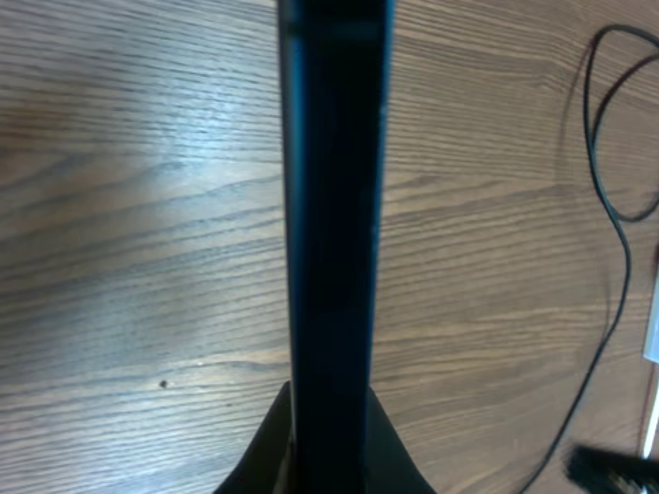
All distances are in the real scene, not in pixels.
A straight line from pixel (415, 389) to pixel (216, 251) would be 0.21 m long.
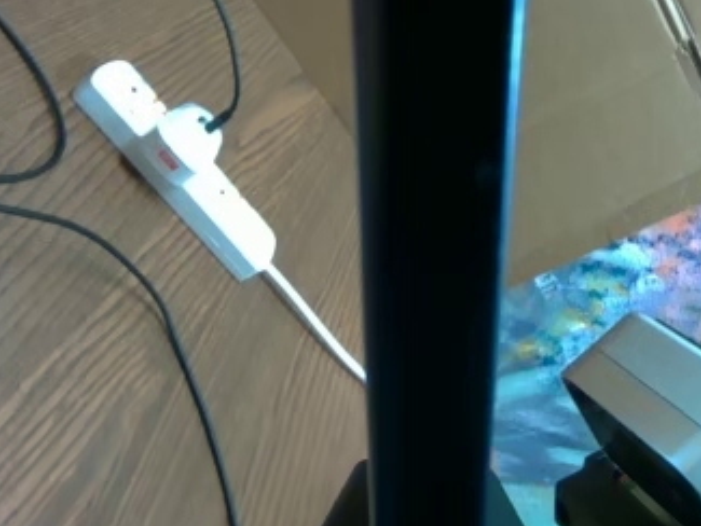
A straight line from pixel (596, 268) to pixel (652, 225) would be 0.11 m long.
